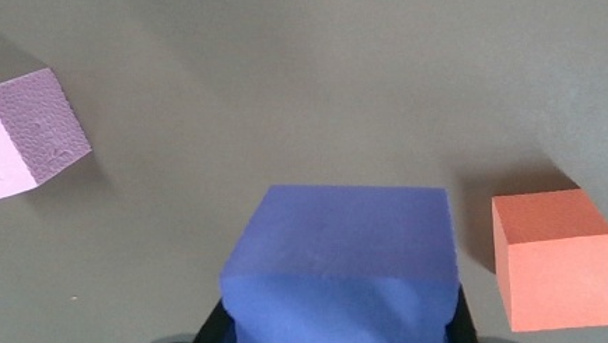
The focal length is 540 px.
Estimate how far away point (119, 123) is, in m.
0.354
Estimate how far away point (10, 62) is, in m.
0.343
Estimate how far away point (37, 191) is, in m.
0.370
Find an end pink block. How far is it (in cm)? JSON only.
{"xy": [0, 139], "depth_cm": 29.5}
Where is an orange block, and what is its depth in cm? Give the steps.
Pixel: (556, 244)
Edges: (550, 193), (561, 328)
Apparent span = √((561 − 550)² + (328 − 193)²) = 135 px
True span ≈ 8.2 cm
Depth = focal length × true span ÷ apparent span = 540 × 8.2 ÷ 135 = 32.8 cm
